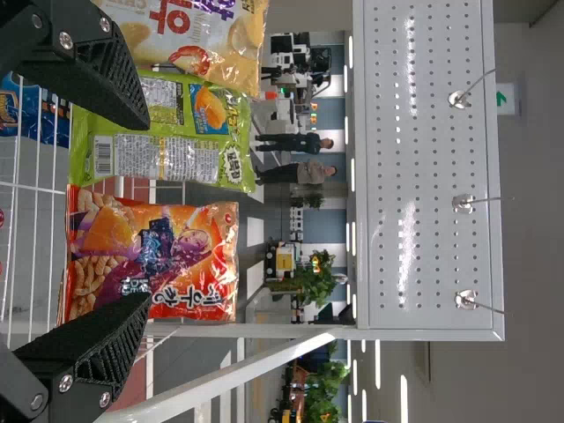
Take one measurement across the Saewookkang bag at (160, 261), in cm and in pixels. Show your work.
Physical size ~ 20.4 cm
Endpoints: (68, 254), (237, 267)
Size in the image = sqrt((237 - 68)**2 + (267 - 254)**2) = 169 px
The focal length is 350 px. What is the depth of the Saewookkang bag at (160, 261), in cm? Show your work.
Depth = focal length * physical size / size in the image = 350 * 20.4 / 169 = 42.2 cm
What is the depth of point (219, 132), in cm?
48.6
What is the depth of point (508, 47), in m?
2.410
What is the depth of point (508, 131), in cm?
252.6
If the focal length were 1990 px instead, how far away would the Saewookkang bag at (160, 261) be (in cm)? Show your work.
Depth = focal length * physical size / size in the image = 1990 * 20.4 / 169 = 240.2 cm
